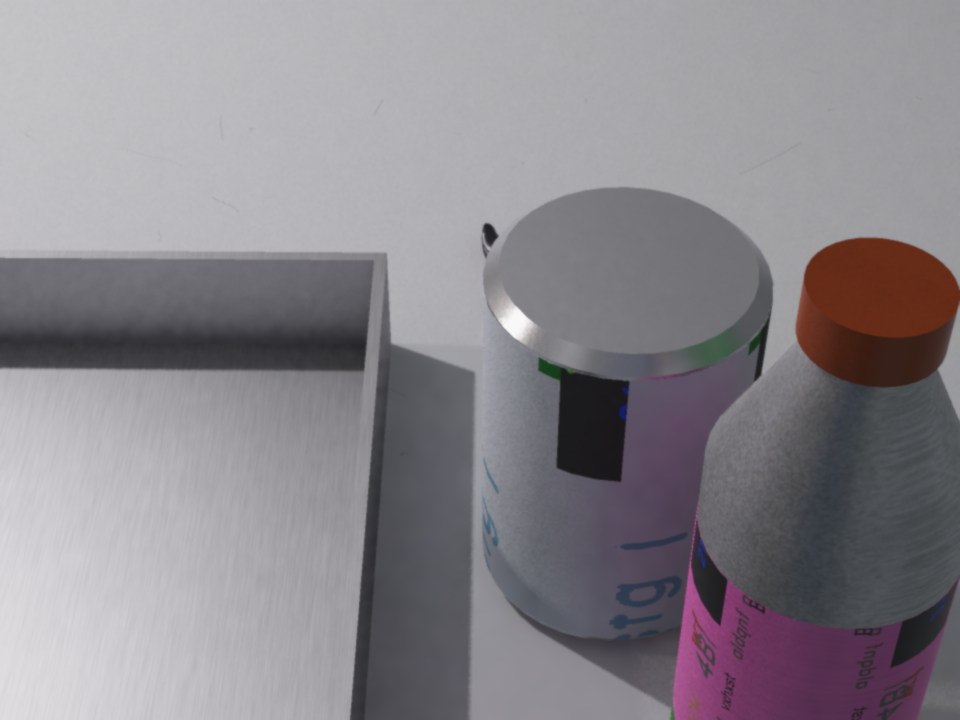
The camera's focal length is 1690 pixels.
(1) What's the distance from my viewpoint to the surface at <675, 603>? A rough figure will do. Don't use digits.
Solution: Forty-seven centimetres.
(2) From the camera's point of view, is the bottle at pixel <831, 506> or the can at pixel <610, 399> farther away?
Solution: The can.
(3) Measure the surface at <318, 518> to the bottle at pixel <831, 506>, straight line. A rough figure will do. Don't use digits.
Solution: Twenty-one centimetres.
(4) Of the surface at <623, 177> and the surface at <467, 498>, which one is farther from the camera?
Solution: The surface at <623, 177>.
